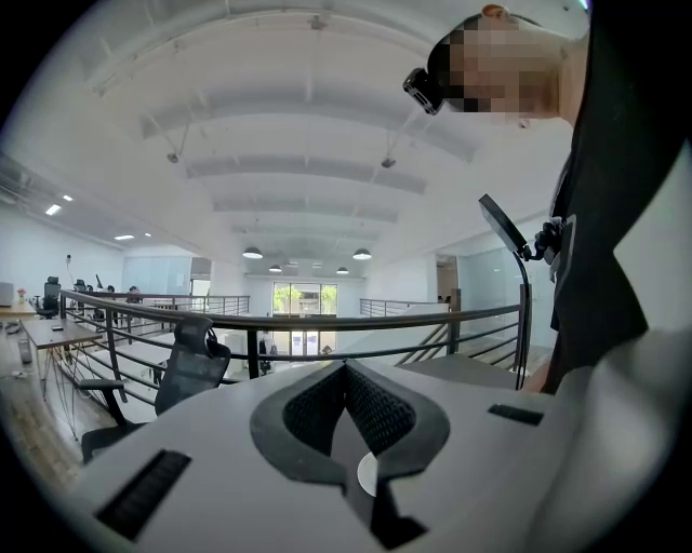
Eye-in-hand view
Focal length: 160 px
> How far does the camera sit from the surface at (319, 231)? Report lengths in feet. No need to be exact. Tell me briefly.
Estimated at 21 feet.
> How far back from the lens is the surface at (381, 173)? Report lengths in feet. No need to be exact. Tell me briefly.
11 feet.
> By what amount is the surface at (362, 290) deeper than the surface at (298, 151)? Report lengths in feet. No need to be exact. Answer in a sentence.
The surface at (362, 290) is 19 feet farther back.
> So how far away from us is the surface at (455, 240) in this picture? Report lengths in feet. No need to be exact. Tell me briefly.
Around 10 feet.
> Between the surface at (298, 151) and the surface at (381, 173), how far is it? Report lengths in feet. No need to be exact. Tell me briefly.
roughly 6 feet
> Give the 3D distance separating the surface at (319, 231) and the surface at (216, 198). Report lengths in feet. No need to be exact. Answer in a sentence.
It comes to 12 feet.
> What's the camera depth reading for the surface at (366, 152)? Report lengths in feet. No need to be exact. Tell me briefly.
Somewhere near 9 feet.
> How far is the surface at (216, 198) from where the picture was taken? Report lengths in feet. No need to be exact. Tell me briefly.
13 feet or so.
